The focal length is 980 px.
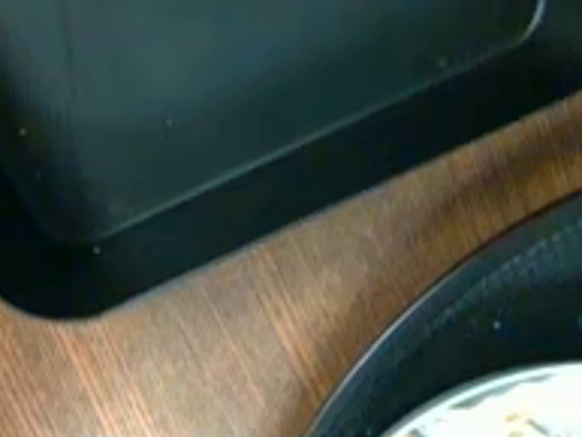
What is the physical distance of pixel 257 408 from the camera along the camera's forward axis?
324 millimetres

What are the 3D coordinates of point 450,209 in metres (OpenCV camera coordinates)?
(0.051, -0.003, 0.310)

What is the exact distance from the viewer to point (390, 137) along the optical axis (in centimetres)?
29.2

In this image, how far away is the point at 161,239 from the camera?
0.965ft

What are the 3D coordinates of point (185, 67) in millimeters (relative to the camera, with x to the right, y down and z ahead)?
(-30, -44, 291)

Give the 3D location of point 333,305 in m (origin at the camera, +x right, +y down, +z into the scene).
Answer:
(0.014, 0.028, 0.316)

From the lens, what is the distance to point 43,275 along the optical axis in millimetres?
286

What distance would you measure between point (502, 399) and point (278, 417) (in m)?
0.074

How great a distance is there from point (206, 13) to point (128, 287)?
0.082 m

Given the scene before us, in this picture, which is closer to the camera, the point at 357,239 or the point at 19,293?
the point at 19,293

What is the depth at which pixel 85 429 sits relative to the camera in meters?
0.320

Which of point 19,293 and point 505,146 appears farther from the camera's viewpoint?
point 505,146

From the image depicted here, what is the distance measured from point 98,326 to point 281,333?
5.7 cm

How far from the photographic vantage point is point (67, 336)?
1.020 feet

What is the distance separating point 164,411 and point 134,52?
0.115 metres

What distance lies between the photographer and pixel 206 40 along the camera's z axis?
290 mm

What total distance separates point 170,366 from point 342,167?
86mm

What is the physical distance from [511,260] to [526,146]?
37 mm

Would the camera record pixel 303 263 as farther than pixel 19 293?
Yes

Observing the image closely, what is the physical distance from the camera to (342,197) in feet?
0.921

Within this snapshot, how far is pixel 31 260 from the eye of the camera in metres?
0.288
